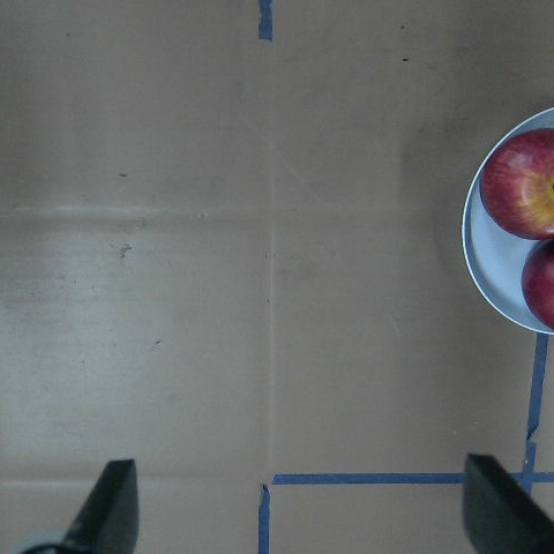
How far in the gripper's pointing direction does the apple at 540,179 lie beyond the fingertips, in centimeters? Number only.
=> 21
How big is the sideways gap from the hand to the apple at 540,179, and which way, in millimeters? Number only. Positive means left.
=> -179
